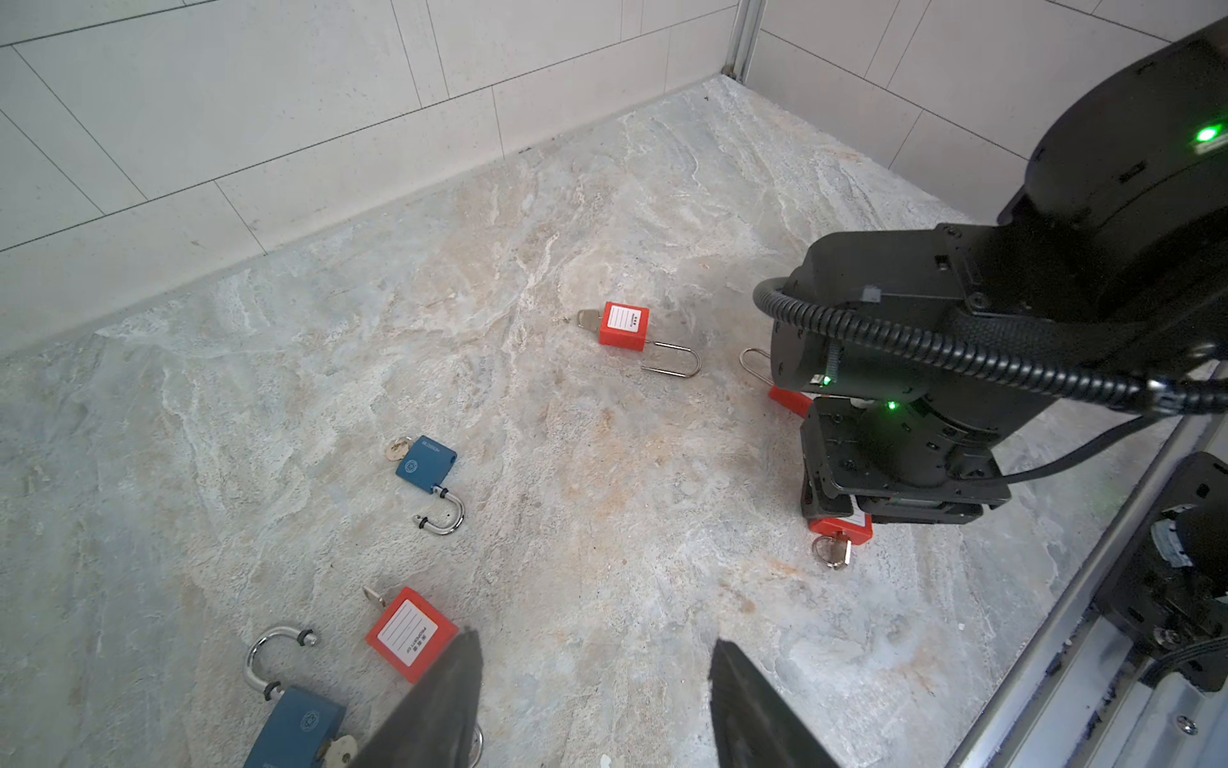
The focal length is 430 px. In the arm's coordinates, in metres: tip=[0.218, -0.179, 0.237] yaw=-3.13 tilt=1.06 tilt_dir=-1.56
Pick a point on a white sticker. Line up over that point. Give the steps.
White sticker: pixel (407, 633)
Where the gripper would land: (584, 696)
Offset right in the image ≈ -0.119 m
Offset up in the image ≈ 0.033 m
Image right, in the arm's axes = (cos(yaw), sin(yaw)) = (cos(-3.13), sin(-3.13)) = (-1.000, -0.012)
Image up, in the arm's axes = (-sin(yaw), cos(yaw)) = (0.012, -1.000)
Move = offset right · image right + offset up · image up = -0.119 · (-1.000, -0.012) + 0.033 · (0.012, -1.000) = (0.119, -0.032) m
Target = tip + move = (0.218, -0.179) + (0.119, -0.032) = (0.337, -0.211) m
Distance to move = √(0.119² + (-0.032)²) = 0.123 m
Lined up already (within 0.02 m)? 0.123 ≥ 0.02, so no
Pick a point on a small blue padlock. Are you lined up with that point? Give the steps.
Small blue padlock: pixel (296, 737)
Where the gripper would land: (584, 696)
Offset right in the image ≈ -0.177 m
Offset up in the image ≈ -0.020 m
Image right, in the arm's axes = (cos(yaw), sin(yaw)) = (cos(-3.13), sin(-3.13)) = (-1.000, -0.012)
Image up, in the arm's axes = (-sin(yaw), cos(yaw)) = (0.012, -1.000)
Move = offset right · image right + offset up · image up = -0.177 · (-1.000, -0.012) + (-0.020) · (0.012, -1.000) = (0.177, 0.022) m
Target = tip + move = (0.218, -0.179) + (0.177, 0.022) = (0.395, -0.157) m
Distance to move = √(0.177² + 0.022²) = 0.178 m
Lined up (within 0.02 m)? 0.178 ≥ 0.02, so no
